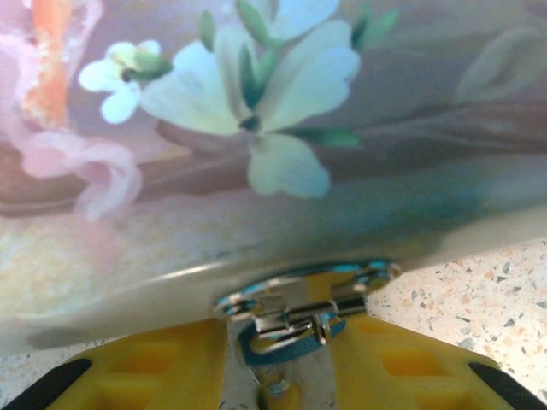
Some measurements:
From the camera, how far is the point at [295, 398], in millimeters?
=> It's about 103 mm away.
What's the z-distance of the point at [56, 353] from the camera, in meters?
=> Close to 0.12 m.
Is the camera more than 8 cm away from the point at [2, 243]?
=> Nope.
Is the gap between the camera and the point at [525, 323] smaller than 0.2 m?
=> Yep.
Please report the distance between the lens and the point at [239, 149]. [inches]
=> It's 2 in away.
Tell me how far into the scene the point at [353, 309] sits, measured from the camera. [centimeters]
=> Looks like 6 cm.
